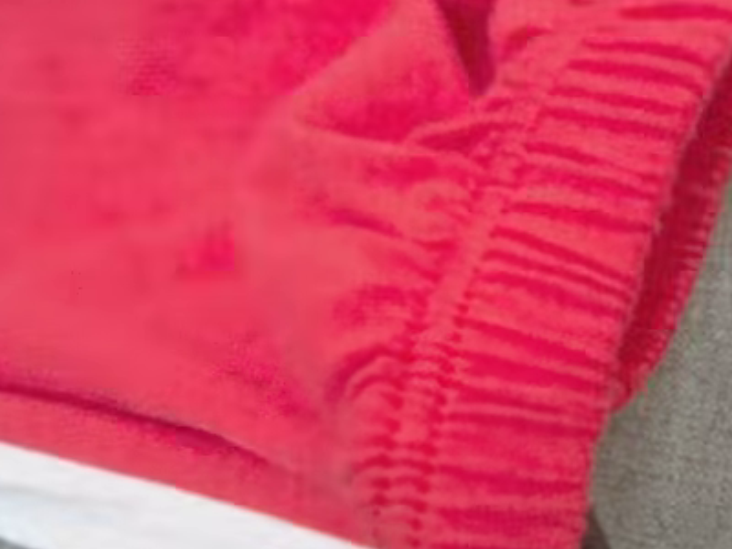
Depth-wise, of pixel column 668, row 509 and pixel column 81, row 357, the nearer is pixel column 668, row 509.
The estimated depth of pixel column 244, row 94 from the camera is 6 inches.
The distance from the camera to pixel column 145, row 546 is 5 inches.
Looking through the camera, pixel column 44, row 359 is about 6 inches away.
